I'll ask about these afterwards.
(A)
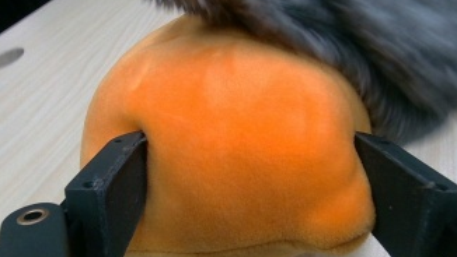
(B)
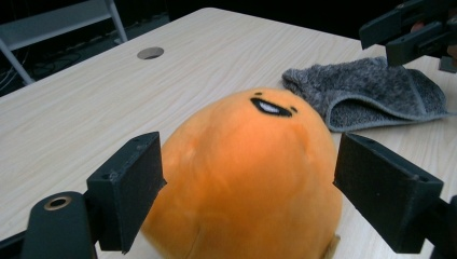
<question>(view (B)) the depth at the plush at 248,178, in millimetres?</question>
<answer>96</answer>
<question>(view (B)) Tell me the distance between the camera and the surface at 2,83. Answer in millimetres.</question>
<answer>1575</answer>
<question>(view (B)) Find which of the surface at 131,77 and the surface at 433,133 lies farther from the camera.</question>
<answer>surface at 131,77</answer>
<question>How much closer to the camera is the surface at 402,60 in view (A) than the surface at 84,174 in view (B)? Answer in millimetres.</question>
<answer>146</answer>
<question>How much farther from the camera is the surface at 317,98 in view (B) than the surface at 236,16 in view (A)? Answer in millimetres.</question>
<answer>189</answer>
